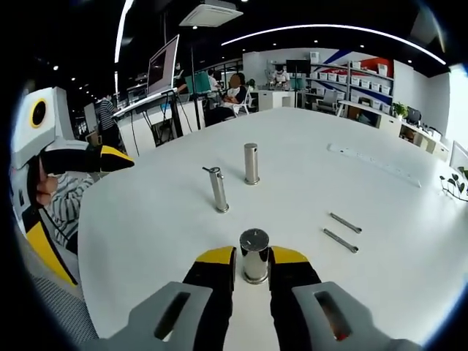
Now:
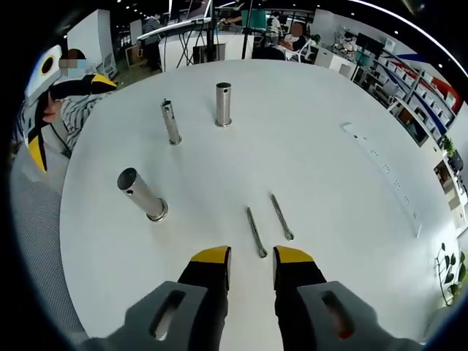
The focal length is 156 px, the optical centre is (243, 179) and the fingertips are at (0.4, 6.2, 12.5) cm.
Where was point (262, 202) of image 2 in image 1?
[328, 220]
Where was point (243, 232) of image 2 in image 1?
[331, 245]
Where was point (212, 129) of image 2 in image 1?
[247, 188]
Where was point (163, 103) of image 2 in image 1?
[210, 170]
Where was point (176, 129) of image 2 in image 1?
[224, 195]
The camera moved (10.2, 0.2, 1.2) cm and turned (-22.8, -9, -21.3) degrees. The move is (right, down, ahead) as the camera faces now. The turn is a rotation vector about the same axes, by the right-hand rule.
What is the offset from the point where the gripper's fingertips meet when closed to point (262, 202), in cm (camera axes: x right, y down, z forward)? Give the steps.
Match in image 1: (328, 220)
Lens distortion: too large to triangulate
Estimated depth ≈ 16.2 cm
Right of the camera = (x - centre x) × depth / focal length = (262 - 243) × 16.2 / 156 = 2.0 cm
Down from the camera = (y - centre y) × depth / focal length = (202 - 179) × 16.2 / 156 = 2.4 cm
Offset = (right, down, depth) - fingertips = (2.0, 2.4, 16.2) - (0.4, 6.2, 12.5) = (1.6, -3.8, 3.7) cm
Is that point where the fingertips would close? no
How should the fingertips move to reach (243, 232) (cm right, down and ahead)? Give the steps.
Match in image 1: (331, 245)
Lens distortion: too large to triangulate
Estimated depth ≈ 14.4 cm
Right of the camera ≈ 0.0 cm
Down from the camera ≈ 5.1 cm
Offset = (right, down, depth) - fingertips = (0.0, 5.1, 14.4) - (0.4, 6.2, 12.5) = (-0.4, -1.1, 1.9) cm
Is that point where the fingertips would close? no
